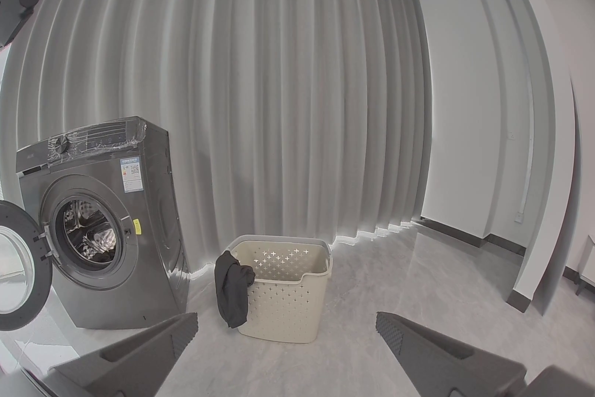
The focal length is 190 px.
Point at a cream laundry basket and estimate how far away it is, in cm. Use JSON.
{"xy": [287, 304], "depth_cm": 60.2}
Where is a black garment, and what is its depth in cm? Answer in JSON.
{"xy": [233, 290], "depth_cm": 54.8}
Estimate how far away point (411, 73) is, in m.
1.275
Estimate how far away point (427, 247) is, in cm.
137.1
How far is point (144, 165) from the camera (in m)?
0.527
